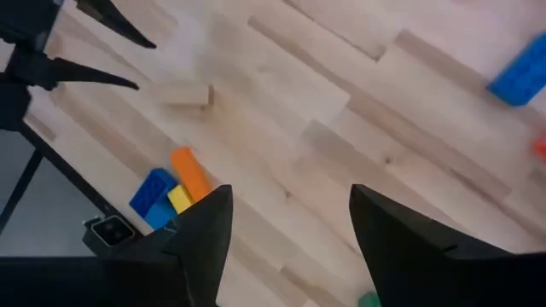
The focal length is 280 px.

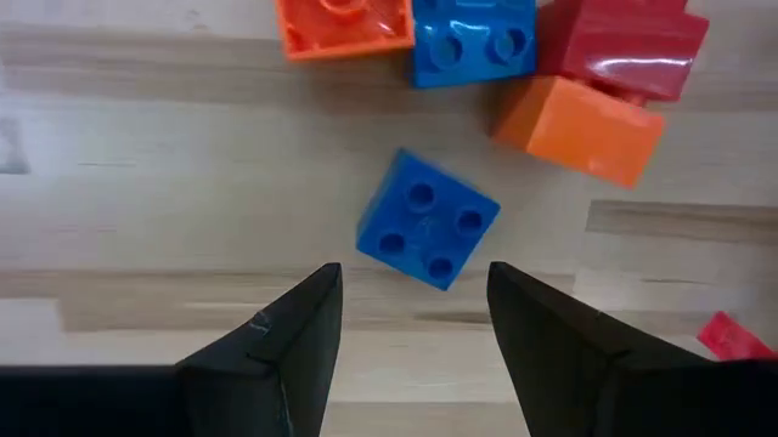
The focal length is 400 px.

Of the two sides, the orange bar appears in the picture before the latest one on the left.
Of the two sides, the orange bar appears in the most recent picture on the right.
